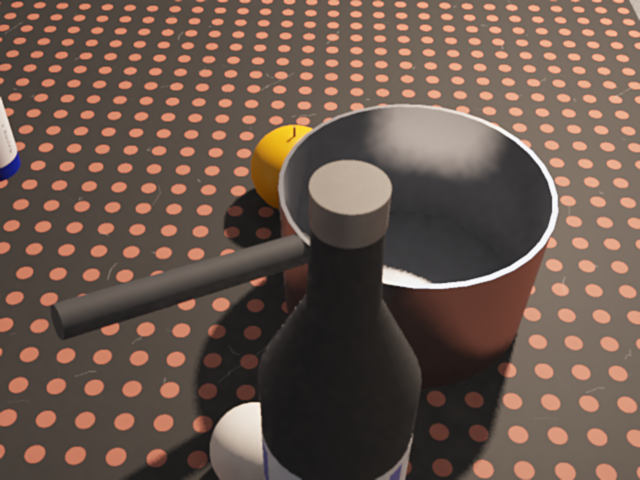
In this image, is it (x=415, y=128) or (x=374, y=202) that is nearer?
(x=374, y=202)

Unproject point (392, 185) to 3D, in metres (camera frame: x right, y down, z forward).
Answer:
(0.064, -0.048, 0.701)

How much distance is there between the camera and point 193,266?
0.495 metres

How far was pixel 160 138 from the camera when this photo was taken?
31.36 inches

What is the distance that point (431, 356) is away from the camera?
22.01 inches

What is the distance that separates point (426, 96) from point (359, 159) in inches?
8.61

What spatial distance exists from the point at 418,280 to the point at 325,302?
0.354 m

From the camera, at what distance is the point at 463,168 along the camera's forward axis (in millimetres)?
669

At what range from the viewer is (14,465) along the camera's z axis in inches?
21.21

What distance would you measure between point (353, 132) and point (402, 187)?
0.081m

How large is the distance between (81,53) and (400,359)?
690 mm

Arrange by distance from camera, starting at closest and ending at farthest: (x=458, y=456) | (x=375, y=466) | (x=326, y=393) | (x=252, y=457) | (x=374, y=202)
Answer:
(x=374, y=202), (x=326, y=393), (x=375, y=466), (x=252, y=457), (x=458, y=456)

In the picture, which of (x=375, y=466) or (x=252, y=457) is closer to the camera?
(x=375, y=466)

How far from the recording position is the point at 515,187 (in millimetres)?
633

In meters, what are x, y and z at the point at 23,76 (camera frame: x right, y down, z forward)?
(-0.324, -0.179, 0.871)

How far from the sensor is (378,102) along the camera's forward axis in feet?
2.778

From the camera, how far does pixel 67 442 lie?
0.552 metres
